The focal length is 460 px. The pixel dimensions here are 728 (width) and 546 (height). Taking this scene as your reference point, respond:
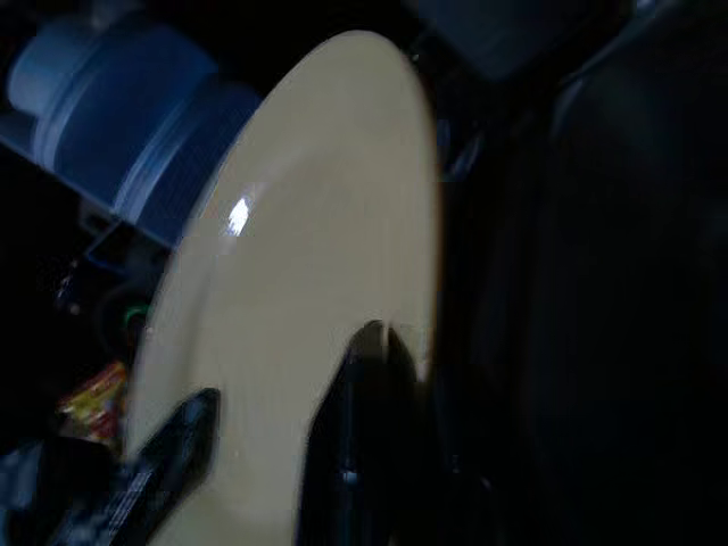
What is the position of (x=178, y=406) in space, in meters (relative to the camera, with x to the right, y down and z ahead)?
(-0.085, 0.065, 0.210)

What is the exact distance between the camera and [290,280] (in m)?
0.179

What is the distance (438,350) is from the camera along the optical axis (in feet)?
0.279

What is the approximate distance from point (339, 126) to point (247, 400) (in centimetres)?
10.8

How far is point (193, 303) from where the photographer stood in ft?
0.802

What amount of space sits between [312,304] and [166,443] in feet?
0.304

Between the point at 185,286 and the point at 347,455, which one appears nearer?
the point at 347,455

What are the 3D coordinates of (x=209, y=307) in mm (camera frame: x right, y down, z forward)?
(-78, 22, 234)

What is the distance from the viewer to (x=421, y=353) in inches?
3.32

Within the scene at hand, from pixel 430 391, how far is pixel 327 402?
0.059 ft

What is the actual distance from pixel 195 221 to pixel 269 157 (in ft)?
0.224

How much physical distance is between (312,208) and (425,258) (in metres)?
0.101

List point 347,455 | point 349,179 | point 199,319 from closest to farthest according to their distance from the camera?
point 347,455
point 349,179
point 199,319

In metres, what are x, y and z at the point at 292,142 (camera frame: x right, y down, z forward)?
(-0.032, -0.054, 0.206)

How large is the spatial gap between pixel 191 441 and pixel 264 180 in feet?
0.400

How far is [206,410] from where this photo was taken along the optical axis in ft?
0.627

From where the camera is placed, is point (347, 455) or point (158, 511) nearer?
point (347, 455)

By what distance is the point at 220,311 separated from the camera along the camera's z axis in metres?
0.223

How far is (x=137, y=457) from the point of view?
0.191m

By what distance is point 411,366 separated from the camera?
85mm

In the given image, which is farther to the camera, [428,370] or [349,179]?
[349,179]

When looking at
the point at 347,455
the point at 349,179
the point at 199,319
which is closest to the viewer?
the point at 347,455

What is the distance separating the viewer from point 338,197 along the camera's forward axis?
16.6 cm
